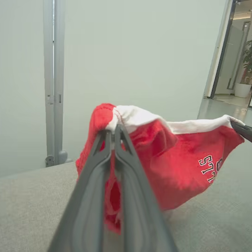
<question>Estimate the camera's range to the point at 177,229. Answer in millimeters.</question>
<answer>about 311 mm</answer>
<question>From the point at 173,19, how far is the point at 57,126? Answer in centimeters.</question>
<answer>about 77.8 cm</answer>
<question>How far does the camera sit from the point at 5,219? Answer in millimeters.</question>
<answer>about 256 mm</answer>
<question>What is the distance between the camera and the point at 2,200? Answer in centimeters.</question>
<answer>about 29.0 cm</answer>
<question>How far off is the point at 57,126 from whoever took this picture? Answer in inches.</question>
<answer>about 28.1 in</answer>
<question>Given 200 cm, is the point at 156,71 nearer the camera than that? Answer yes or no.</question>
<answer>yes</answer>
